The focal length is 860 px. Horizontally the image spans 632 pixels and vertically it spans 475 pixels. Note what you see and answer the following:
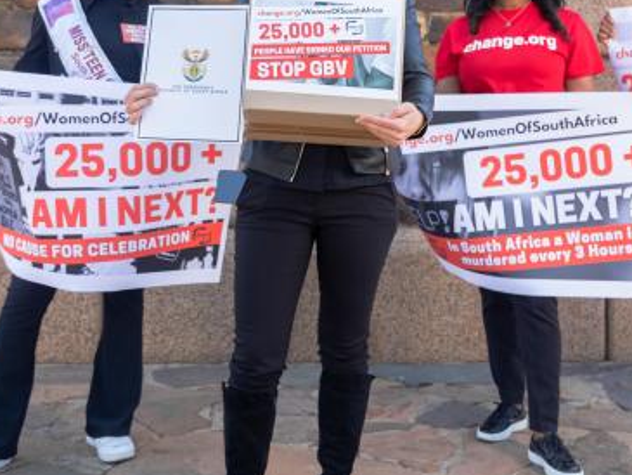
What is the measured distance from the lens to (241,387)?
228 centimetres

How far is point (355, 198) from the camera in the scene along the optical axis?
2236mm

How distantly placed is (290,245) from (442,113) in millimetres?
1087

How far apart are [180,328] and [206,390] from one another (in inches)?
21.2

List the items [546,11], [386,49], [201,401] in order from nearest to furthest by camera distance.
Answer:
[386,49], [546,11], [201,401]

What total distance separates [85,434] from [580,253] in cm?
195

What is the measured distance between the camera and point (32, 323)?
289cm

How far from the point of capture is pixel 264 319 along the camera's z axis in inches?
88.6

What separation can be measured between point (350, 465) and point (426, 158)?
4.03ft

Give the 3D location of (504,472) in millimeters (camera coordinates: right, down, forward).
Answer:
(648, 803, 2945)

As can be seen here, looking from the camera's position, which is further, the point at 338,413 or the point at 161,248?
the point at 161,248

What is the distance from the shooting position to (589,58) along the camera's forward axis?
3.02 meters

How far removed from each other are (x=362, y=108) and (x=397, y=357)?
8.19 feet

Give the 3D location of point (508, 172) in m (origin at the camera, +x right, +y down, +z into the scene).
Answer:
(0.70, -0.23, 3.07)

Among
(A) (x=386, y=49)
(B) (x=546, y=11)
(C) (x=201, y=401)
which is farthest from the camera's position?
(C) (x=201, y=401)

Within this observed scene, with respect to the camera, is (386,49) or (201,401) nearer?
(386,49)

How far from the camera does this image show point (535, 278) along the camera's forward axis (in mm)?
2993

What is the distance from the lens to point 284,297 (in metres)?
2.27

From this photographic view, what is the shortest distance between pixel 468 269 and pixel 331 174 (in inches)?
43.3

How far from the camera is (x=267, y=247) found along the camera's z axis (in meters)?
2.24

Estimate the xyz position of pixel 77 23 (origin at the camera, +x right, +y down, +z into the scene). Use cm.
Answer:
(-81, -72, 292)

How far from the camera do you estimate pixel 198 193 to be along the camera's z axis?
3.10 meters

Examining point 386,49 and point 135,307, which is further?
point 135,307
